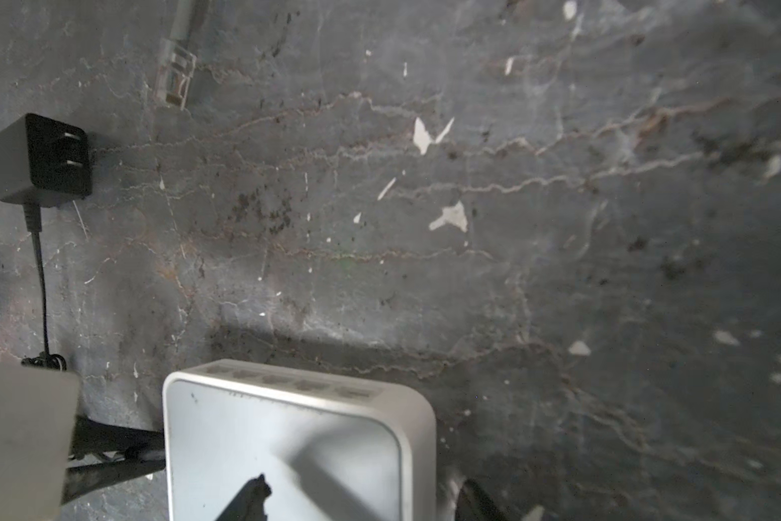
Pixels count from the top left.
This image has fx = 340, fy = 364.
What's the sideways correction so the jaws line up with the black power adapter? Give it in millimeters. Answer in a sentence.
To be in line with the black power adapter, the fingertips should slide 166 millimetres to the left.
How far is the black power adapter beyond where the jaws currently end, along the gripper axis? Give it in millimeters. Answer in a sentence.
The along-axis distance from the fingertips to the black power adapter works out to 131 millimetres.
